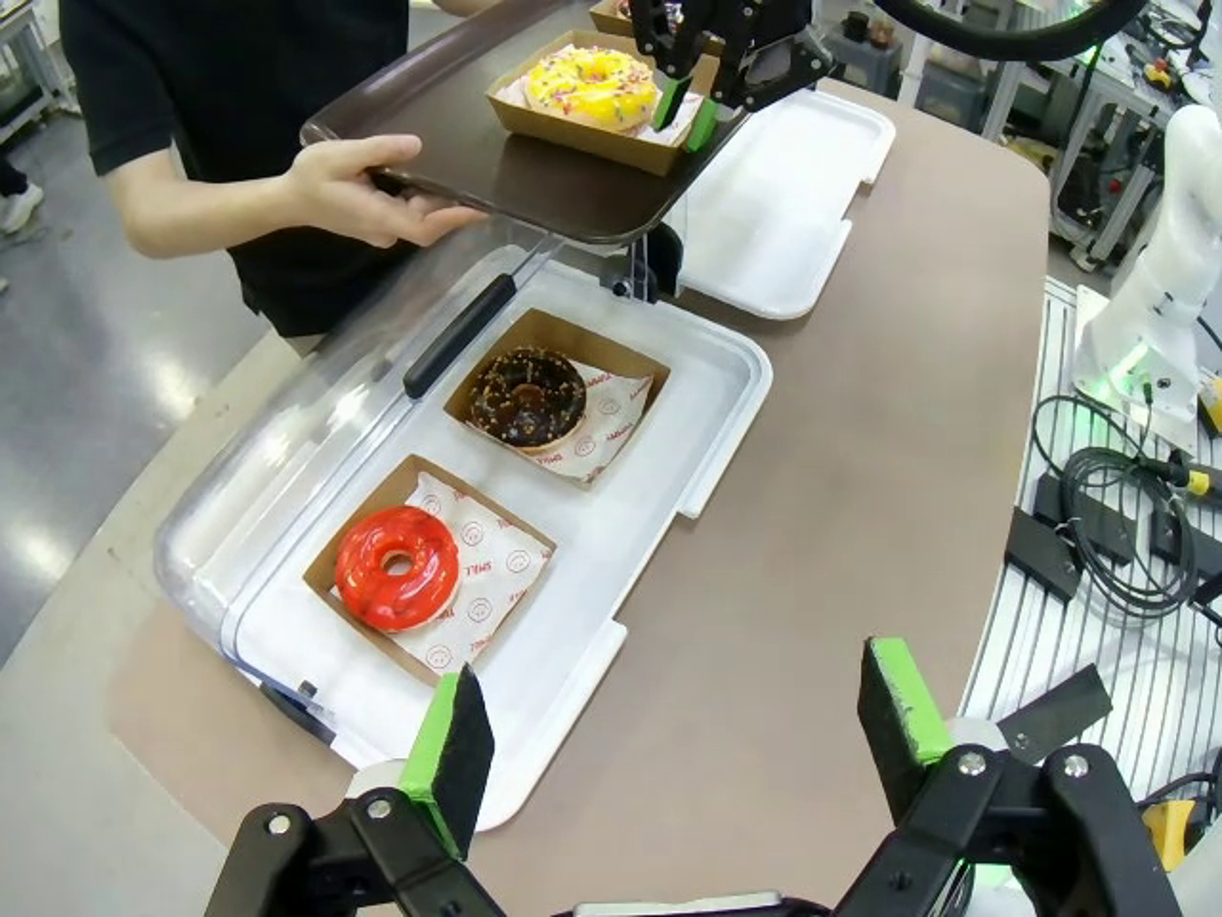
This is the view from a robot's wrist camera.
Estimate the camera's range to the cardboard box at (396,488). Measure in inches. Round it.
20 in
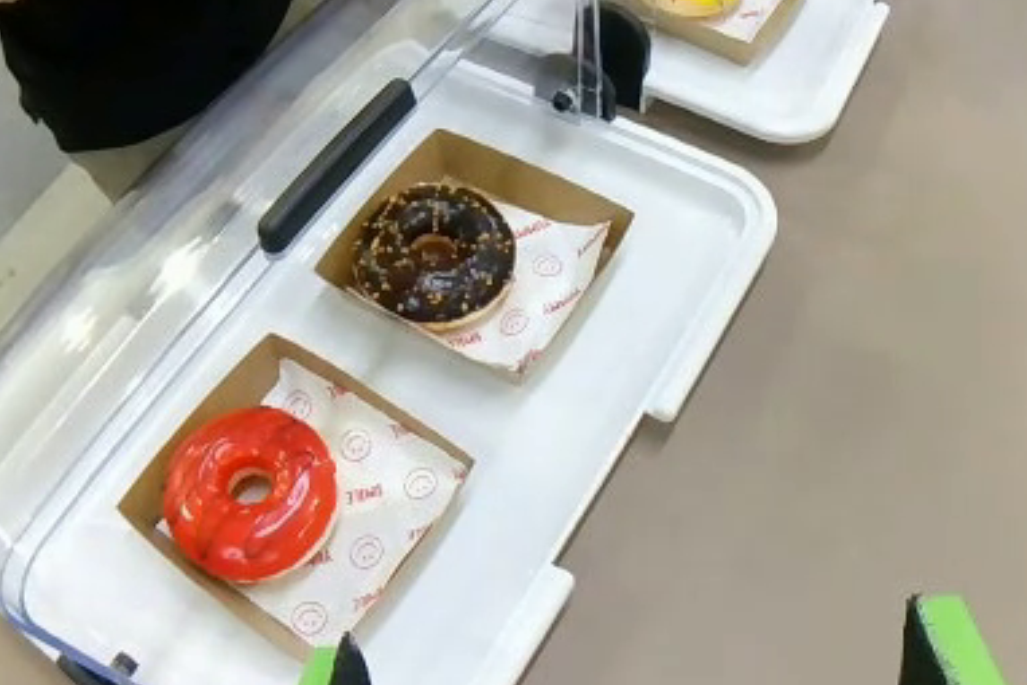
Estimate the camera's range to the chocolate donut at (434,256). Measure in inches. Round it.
22 in
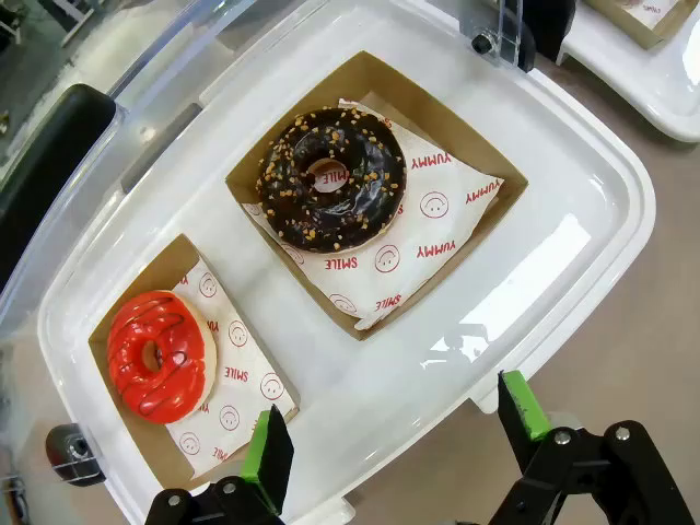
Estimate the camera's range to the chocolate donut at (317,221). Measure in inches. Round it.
9 in
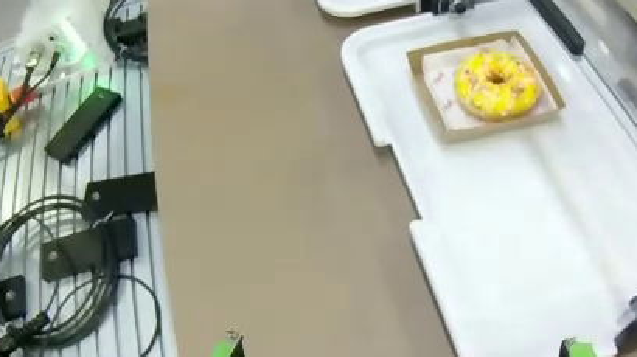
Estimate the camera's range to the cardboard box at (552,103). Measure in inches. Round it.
24 in
